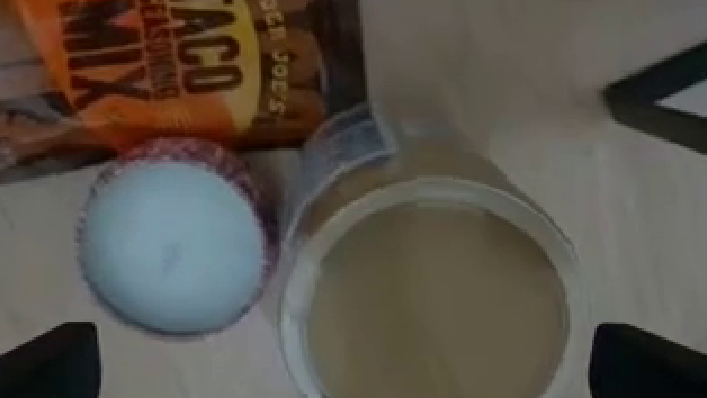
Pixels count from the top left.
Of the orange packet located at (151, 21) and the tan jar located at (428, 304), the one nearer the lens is the tan jar.
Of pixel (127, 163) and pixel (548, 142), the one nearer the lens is pixel (127, 163).
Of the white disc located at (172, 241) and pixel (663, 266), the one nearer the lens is the white disc located at (172, 241).
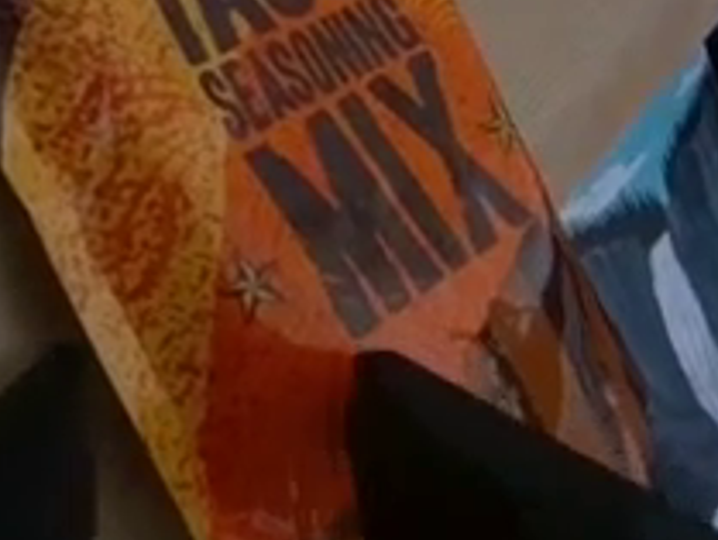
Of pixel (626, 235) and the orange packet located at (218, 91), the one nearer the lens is the orange packet located at (218, 91).
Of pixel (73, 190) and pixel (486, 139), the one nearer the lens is pixel (73, 190).
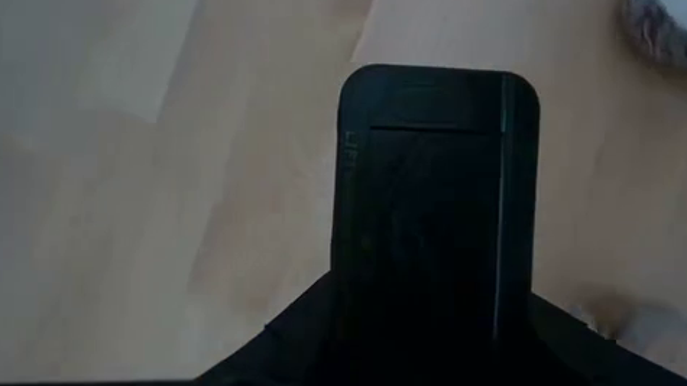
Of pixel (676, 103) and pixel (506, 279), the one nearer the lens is pixel (506, 279).
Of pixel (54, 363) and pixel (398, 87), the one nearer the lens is pixel (398, 87).
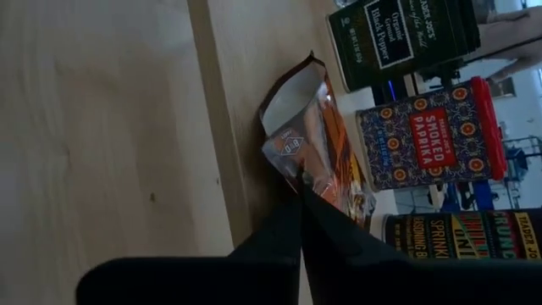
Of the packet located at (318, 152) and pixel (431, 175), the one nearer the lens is the packet located at (318, 152).
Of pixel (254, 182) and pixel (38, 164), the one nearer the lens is pixel (254, 182).
